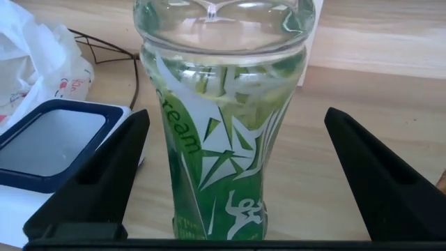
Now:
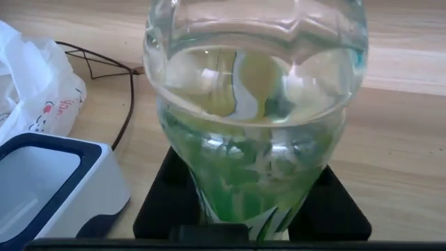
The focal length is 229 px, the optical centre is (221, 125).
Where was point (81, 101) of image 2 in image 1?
[90, 81]
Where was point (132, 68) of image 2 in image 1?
[134, 54]
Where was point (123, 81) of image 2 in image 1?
[127, 66]
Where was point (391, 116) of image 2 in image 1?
[374, 93]
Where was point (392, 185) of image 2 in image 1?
hidden
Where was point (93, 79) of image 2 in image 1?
[97, 64]
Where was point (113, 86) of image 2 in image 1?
[117, 70]
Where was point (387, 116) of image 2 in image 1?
[370, 93]
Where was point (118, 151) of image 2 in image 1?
hidden
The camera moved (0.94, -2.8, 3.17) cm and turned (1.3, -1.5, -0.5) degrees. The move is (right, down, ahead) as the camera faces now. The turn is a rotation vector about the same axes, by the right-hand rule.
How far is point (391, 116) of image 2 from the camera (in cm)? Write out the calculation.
In image 1: (374, 93)
Lens distortion: small
Without the rotation = (374, 93) rotated by (-1.3, 1.5, 0.5) degrees = (383, 99)
Shift in y = 99 - 116 = -17 px
Pixels from centre = 99 - 125 = -26 px
Depth = (focal length · move down - pixels from centre · move ahead) / shift = (229 · (-2.8) - (-26) · 3.17) / (-17) = (-641.2 - (-82.42)) / (-17) = -558.78 / (-17) = 32.9 cm
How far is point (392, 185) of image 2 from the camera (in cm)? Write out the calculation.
In image 1: hidden, so can't triangulate
Estimated depth ≈ 23.1 cm
